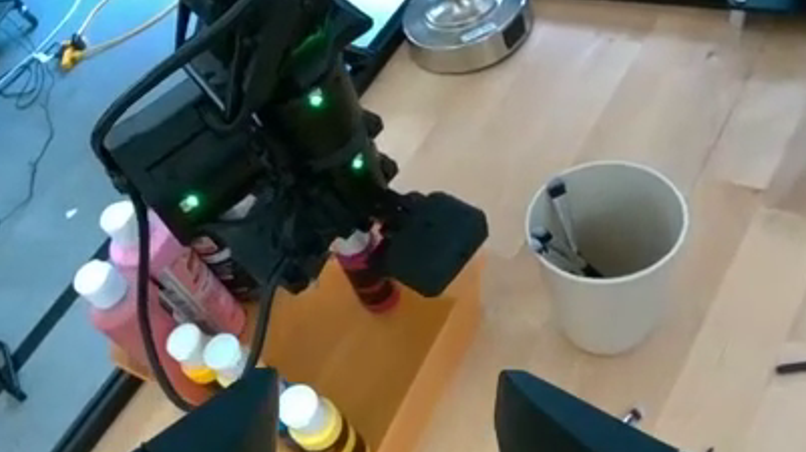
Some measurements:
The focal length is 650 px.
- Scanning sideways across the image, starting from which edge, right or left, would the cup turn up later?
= left
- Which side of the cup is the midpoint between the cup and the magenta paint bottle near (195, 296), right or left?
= left
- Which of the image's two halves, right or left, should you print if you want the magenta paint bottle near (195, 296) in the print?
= left
